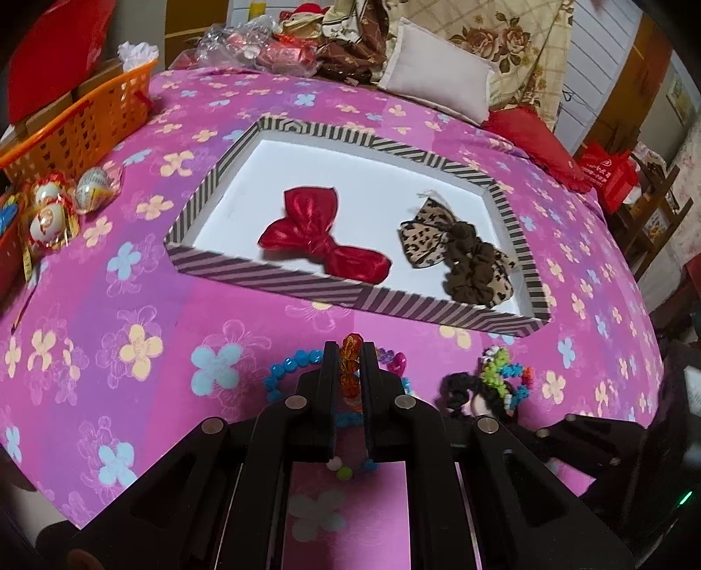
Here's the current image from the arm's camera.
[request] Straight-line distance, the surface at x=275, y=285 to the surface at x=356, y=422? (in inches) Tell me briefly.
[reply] approx 4.2 in
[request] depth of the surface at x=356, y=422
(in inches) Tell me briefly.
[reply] 6.1 in.
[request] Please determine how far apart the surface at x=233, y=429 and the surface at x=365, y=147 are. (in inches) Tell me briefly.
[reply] That's roughly 13.1 in.
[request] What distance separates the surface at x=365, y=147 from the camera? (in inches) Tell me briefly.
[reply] Somewhere near 12.2 in.
